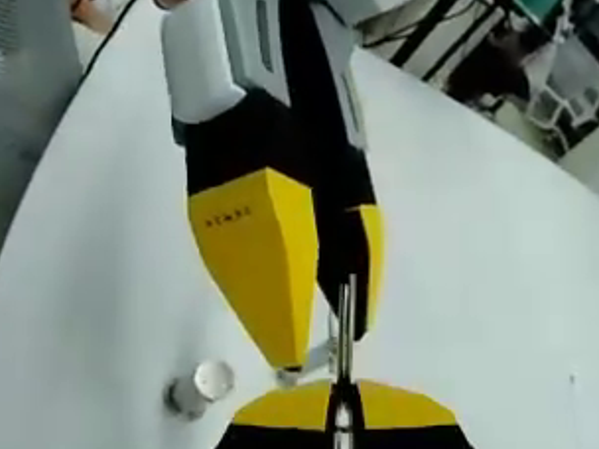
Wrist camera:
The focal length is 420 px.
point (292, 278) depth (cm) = 10.3
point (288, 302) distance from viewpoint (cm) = 10.4
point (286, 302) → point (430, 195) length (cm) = 39.2
